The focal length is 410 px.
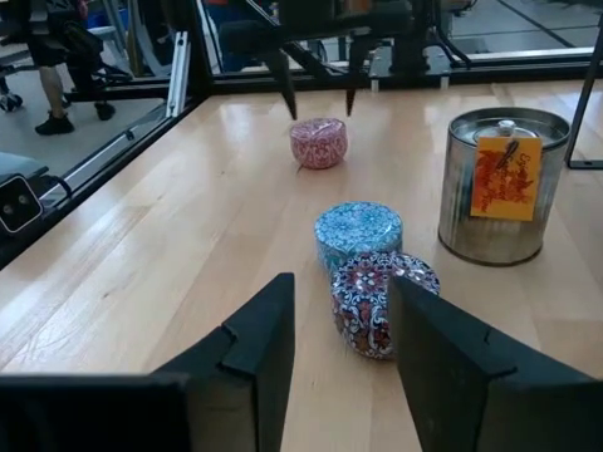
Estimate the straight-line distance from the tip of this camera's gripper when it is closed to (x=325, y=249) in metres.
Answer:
0.170

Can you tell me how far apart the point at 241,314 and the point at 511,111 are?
0.266 meters

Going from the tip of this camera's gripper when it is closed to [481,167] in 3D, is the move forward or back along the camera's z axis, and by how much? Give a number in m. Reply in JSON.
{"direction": "forward", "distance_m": 0.147}

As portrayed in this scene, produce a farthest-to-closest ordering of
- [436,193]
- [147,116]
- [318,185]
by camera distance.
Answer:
[147,116] > [318,185] > [436,193]

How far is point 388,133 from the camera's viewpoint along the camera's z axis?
1.670ft

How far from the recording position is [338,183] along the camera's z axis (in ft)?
1.366

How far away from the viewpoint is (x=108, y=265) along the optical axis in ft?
1.134

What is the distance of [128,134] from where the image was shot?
59.3 centimetres

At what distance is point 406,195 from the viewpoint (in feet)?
1.263

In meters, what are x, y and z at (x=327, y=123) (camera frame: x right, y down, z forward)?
(0.028, -0.112, 0.447)

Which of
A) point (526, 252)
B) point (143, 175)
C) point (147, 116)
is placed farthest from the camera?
point (147, 116)

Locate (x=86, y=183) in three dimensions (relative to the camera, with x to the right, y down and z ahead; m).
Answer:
(-0.247, -0.048, 0.473)

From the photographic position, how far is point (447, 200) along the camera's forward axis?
29.5 cm

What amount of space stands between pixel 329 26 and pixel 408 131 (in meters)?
0.178

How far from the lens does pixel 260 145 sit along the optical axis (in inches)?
20.64

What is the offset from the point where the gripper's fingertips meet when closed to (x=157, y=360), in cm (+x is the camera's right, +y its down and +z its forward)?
(-10.2, 6.6, 14.7)

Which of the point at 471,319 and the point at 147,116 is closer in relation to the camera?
the point at 471,319

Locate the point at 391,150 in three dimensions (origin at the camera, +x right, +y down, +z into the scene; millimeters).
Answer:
(104, -88, 470)

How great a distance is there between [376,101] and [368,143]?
15.5cm

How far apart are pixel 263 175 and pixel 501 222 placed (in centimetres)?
25.9

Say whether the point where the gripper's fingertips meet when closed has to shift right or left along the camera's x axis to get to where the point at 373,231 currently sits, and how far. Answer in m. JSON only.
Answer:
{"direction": "right", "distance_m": 0.036}

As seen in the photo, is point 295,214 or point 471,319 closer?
point 471,319

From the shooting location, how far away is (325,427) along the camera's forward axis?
0.208 meters

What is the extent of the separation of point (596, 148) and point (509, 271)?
0.238 metres

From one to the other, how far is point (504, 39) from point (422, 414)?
384.4 centimetres

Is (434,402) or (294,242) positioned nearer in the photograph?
(434,402)

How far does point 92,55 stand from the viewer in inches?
30.03
